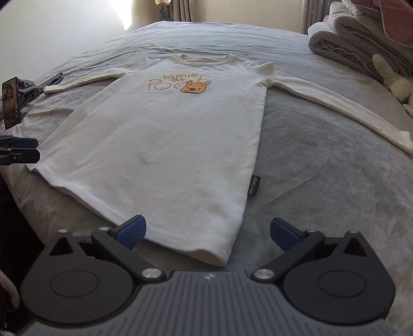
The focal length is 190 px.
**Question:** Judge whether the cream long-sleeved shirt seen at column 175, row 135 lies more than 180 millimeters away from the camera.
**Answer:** Yes

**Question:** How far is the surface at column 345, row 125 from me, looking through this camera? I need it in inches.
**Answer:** Somewhere near 10.3 inches.

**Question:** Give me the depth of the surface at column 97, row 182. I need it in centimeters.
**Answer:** Approximately 19.4 centimeters.

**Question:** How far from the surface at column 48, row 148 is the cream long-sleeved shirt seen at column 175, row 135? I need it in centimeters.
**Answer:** Close to 23.5 centimeters.

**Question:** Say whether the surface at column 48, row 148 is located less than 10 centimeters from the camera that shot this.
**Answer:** No

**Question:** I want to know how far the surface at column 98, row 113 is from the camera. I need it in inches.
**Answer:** Roughly 11.8 inches.

